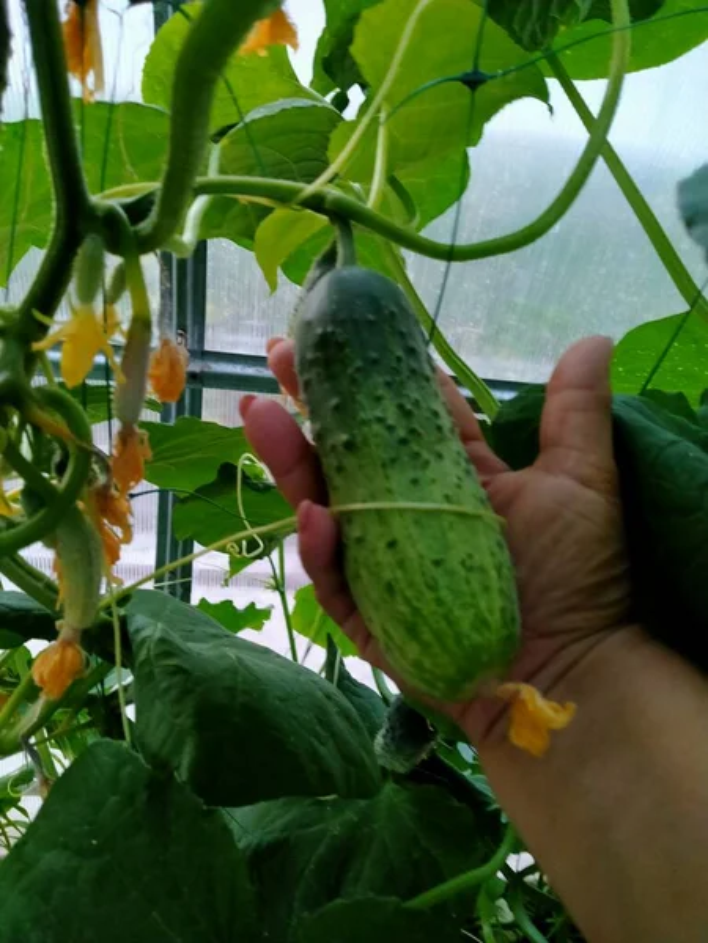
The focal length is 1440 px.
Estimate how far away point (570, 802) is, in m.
0.47
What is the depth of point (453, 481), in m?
0.42
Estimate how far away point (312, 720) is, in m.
0.53
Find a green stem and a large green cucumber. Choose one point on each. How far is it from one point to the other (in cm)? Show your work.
Green stem: pixel (441, 338), depth ~ 58.1 cm
Large green cucumber: pixel (394, 464), depth ~ 41.9 cm
Difference in the image plane ~ 5.7 cm
Depth difference = 58.1 - 41.9 = 16.2 cm
Straight-line distance = sqrt(difference in the image plane**2 + depth difference**2) = sqrt(5.7**2 + 16.2**2) = 17.2 cm
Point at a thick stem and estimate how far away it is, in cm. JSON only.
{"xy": [468, 877], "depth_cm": 50.8}
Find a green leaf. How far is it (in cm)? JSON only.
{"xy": [356, 849], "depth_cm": 54.5}
